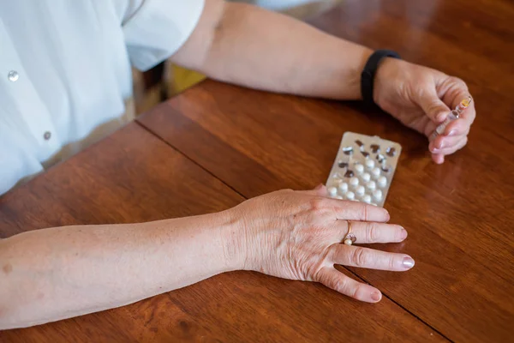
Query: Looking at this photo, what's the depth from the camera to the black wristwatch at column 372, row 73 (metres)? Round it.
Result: about 0.83 m
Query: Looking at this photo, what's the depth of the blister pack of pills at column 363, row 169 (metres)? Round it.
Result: about 0.77 m
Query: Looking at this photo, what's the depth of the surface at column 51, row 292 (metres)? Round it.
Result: about 0.66 m
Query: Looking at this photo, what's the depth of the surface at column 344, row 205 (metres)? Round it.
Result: about 0.72 m
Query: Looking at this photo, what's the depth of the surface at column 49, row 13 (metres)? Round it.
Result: about 0.77 m
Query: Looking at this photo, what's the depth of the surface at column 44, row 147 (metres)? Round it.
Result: about 0.81 m
